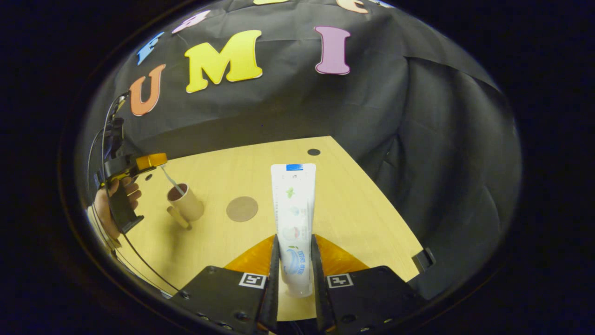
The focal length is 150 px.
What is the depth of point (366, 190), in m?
0.41
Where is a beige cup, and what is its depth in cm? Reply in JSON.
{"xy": [186, 203], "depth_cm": 27.7}
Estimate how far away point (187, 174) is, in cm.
48.7
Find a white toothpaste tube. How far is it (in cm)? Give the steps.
Pixel: (294, 204)
Opposite edges: (276, 230), (312, 230)
Size in pixels = 312 - 276 = 36 px
True size ~ 3.0 cm
Distance from the camera = focal length * true size / size in pixels = 150 * 3.0 / 36 = 12.5 cm
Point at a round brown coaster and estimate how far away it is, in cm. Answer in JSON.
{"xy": [241, 208], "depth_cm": 35.9}
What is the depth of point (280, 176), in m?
0.12
